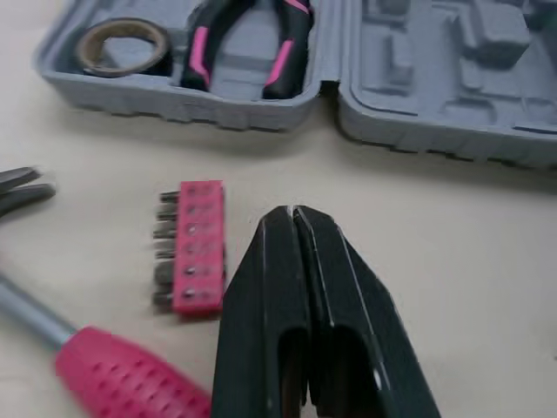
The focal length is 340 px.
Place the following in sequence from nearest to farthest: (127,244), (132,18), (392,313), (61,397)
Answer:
(392,313)
(61,397)
(127,244)
(132,18)

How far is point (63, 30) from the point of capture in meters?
0.15

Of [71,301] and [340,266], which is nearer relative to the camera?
[340,266]

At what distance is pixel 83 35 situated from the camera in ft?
0.49

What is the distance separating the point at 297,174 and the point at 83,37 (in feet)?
0.38

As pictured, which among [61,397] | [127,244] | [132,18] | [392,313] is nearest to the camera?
[392,313]

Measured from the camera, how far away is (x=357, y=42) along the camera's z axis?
149mm

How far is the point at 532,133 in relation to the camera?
0.432 feet

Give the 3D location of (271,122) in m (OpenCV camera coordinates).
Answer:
(-0.003, -0.036, 0.139)

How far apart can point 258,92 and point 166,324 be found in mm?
99

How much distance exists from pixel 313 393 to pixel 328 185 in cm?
8.0

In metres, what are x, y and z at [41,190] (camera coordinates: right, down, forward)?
(-0.090, -0.007, 0.127)

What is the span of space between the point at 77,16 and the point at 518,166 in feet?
0.68

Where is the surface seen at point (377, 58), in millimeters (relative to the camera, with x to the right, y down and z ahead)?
(45, -68, 150)

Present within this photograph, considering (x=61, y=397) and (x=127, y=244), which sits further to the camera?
(x=127, y=244)

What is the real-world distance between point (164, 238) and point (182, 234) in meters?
0.01

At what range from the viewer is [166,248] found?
0.12m

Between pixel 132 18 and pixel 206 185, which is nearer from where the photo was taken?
pixel 206 185

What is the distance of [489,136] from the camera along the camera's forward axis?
0.431ft

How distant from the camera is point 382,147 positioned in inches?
5.41

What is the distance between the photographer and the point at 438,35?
163 millimetres

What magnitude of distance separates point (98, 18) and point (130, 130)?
0.07 meters

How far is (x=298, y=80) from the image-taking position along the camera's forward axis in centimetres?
14.2
